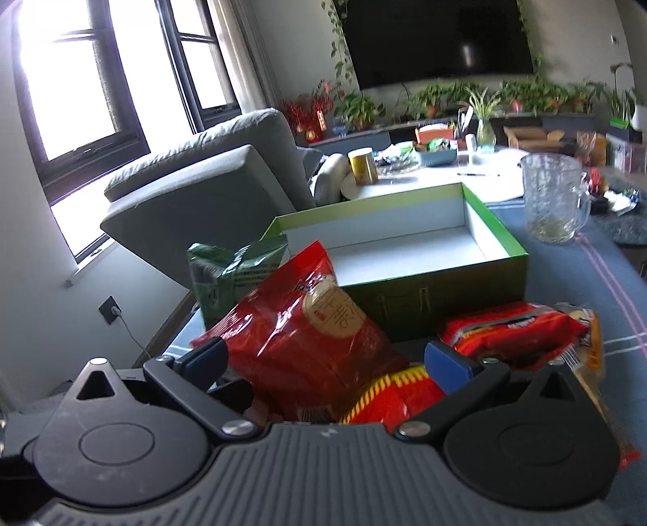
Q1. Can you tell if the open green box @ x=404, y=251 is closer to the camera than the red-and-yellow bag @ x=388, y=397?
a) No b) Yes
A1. a)

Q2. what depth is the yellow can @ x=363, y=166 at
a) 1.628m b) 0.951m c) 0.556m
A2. b)

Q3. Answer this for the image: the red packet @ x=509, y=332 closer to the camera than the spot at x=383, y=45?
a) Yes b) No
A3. a)

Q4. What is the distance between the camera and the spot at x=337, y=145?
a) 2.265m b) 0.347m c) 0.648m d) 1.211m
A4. a)

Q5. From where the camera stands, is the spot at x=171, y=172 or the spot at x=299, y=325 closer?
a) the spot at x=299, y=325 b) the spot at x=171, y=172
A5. a)

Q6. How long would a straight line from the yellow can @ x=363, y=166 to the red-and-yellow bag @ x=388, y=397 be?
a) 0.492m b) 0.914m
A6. b)

